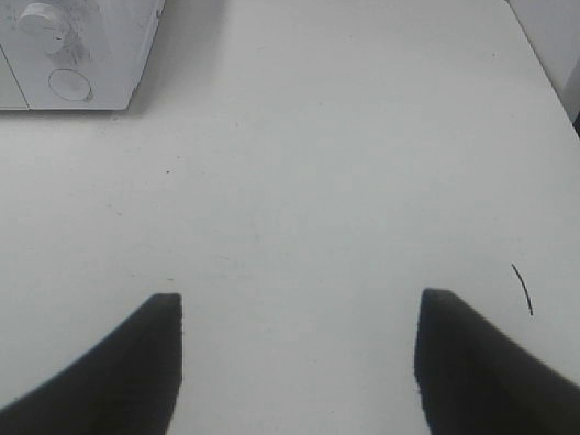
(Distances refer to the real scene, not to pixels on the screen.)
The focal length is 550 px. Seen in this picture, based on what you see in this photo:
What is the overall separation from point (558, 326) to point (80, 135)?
17.21 inches

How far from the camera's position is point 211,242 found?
443mm

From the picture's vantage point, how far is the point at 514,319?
400 millimetres

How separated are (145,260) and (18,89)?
212 millimetres

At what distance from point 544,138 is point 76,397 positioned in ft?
1.721

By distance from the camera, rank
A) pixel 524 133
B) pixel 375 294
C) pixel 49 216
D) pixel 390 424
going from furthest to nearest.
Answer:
pixel 524 133 → pixel 49 216 → pixel 375 294 → pixel 390 424

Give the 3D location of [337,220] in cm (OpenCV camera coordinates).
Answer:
(4.0, 0.2, 45.7)

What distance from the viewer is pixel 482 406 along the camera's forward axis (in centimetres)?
8.8

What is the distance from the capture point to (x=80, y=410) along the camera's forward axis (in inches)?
2.96

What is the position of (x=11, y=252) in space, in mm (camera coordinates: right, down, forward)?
(-218, 27, 439)

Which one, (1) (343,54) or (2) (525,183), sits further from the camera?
(1) (343,54)

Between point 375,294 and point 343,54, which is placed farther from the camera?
point 343,54

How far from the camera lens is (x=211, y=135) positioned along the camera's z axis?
0.521m

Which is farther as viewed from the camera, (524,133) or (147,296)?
(524,133)

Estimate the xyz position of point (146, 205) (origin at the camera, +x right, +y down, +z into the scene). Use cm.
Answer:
(-12.1, -1.0, 46.7)

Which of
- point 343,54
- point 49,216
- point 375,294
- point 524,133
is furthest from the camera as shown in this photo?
point 343,54

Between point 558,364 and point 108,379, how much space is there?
1.214ft

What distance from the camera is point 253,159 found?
1.640 feet

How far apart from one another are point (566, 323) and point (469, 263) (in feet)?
0.253

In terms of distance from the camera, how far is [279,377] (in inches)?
14.72

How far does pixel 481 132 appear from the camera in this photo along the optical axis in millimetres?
523

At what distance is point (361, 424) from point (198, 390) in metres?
0.107

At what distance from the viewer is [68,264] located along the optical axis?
1.416 feet
